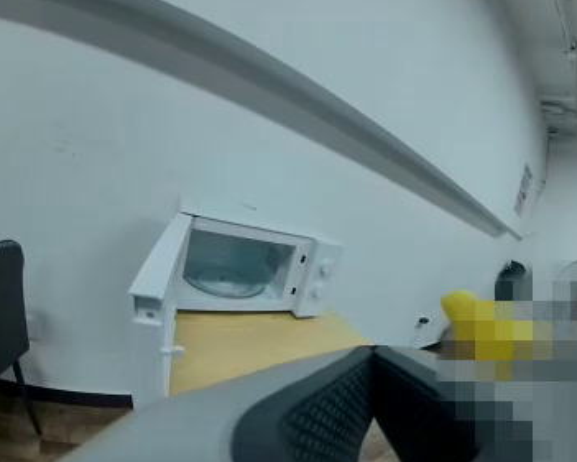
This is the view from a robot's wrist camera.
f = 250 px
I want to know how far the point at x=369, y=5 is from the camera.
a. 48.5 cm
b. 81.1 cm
b. 81.1 cm
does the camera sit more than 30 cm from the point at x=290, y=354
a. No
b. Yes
b. Yes
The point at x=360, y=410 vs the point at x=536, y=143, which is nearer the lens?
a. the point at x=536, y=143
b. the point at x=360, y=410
b. the point at x=360, y=410
